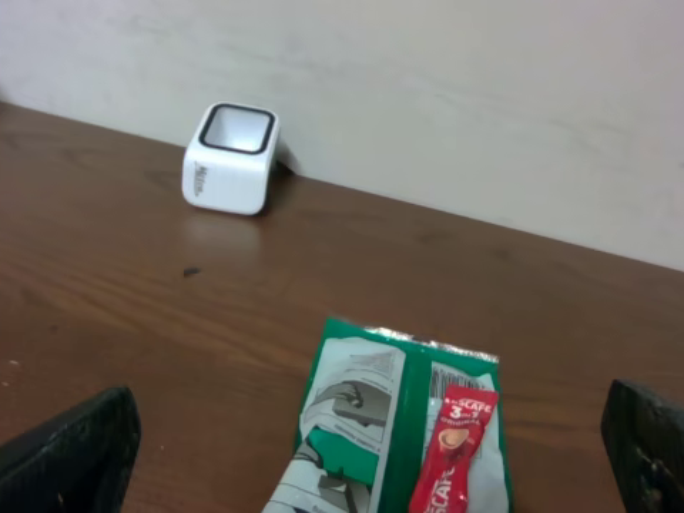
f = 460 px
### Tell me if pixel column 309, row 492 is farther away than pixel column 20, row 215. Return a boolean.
false

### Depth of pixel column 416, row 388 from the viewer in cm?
30.6

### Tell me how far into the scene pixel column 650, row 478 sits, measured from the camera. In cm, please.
8.1

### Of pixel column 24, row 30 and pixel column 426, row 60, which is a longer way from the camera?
pixel column 24, row 30

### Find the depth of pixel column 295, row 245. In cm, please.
47.8

